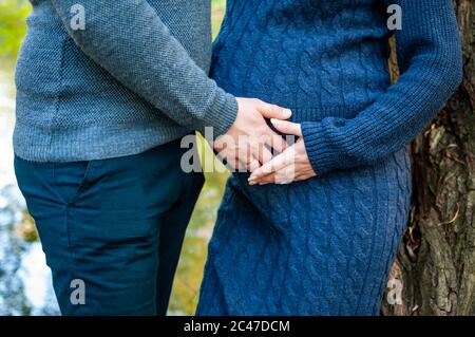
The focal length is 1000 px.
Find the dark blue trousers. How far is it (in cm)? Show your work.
Pixel: (112, 228)
Endpoints: (108, 313), (116, 158)
Apparent size = √((116 - 108)² + (313 - 158)²) = 155 px
Real size ≈ 29.0 cm
Depth = focal length · real size / apparent size = 1000 · 29.0 / 155 = 187.1 cm
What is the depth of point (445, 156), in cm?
222.9
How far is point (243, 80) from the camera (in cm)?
190.3
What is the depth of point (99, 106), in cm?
181.6
